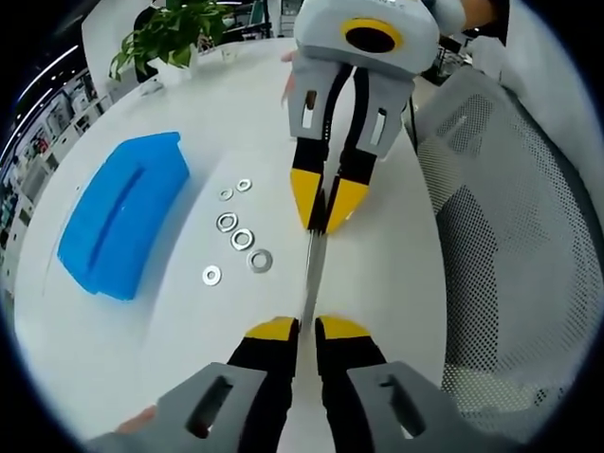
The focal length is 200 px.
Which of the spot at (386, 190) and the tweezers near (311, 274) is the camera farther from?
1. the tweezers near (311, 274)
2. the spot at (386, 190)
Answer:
2
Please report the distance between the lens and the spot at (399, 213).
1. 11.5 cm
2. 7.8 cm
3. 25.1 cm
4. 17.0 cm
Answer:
4
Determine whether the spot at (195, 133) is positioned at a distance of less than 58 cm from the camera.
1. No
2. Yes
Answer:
2
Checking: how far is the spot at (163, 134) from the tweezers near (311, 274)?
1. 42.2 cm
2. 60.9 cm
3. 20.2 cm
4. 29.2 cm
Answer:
3
